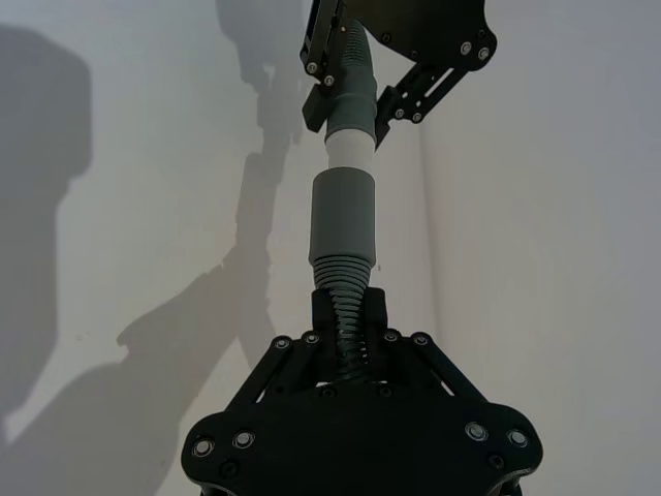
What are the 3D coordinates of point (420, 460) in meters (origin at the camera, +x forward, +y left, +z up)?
(0.102, -0.022, -0.054)

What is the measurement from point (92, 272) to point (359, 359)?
144 mm

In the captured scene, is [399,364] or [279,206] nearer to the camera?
[399,364]

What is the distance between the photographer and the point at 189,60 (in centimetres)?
25.5

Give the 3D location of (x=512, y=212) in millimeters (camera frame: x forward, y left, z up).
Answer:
(517, -230, 46)

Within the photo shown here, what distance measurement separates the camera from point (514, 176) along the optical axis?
51.4cm

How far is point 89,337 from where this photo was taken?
0.659ft

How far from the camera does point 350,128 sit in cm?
18.7

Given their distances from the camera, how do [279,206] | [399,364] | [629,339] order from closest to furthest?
1. [399,364]
2. [279,206]
3. [629,339]

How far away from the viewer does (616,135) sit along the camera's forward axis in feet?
1.46

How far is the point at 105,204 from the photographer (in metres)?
0.21

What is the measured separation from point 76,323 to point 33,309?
0.02m

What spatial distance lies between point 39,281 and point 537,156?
1.683 ft

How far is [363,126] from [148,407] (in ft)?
0.61

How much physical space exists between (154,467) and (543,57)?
56.7 cm

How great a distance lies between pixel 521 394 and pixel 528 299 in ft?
0.41

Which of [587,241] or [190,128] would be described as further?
[587,241]

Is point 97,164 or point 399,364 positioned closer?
point 399,364

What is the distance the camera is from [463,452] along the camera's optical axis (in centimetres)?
10.3

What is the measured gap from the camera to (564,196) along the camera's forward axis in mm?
479

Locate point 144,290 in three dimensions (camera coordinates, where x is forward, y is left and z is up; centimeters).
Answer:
(22.4, 10.4, -2.4)

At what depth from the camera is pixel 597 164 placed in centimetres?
45.7

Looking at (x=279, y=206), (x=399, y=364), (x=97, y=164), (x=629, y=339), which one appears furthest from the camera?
(x=629, y=339)
